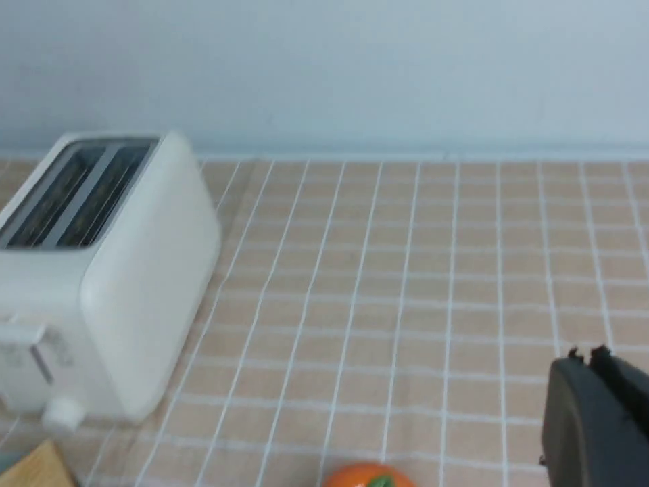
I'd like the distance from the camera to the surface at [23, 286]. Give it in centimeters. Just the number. 44.2
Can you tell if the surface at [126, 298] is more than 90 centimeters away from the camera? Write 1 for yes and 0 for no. 0
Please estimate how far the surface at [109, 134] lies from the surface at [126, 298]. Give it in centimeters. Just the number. 18.0
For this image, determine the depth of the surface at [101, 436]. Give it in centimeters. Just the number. 54.0
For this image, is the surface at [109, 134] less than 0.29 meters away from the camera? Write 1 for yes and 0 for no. 0
